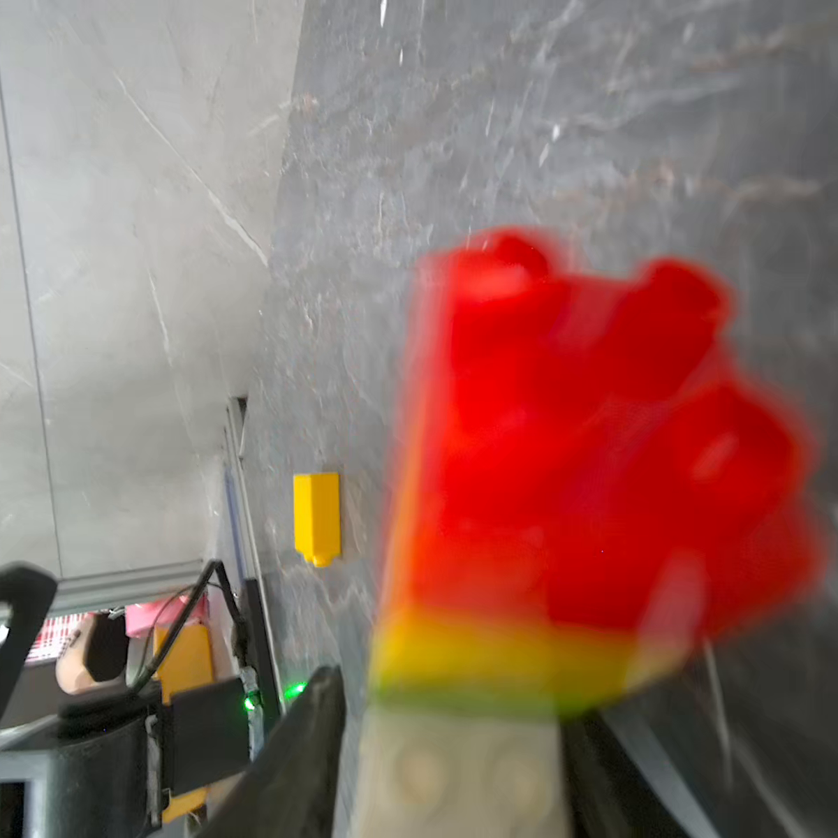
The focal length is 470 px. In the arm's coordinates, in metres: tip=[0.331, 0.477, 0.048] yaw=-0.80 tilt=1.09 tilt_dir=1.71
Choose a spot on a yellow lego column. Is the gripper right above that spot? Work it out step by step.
Yellow lego column: pixel (314, 487)
Going straight down, the gripper lands at: (556, 655)
Error right in the picture ≈ -0.153 m
Error up in the picture ≈ 0.030 m
Picture right, in the arm's axes = (cos(yaw), sin(yaw)) = (cos(-0.80), sin(-0.80)) = (0.697, -0.717)
Picture up, in the arm's axes = (-sin(yaw), cos(yaw)) = (0.717, 0.697)
Move = error right · picture right + error up · picture up = -0.153 · (0.697, -0.717) + 0.030 · (0.717, 0.697) = (-0.085, 0.131) m
Target = tip + move = (0.331, 0.477) + (-0.085, 0.131) = (0.246, 0.608) m
Distance to move = √((-0.085)² + 0.131²) = 0.156 m
Lined up (within 0.02 m)? 0.156 ≥ 0.02, so no
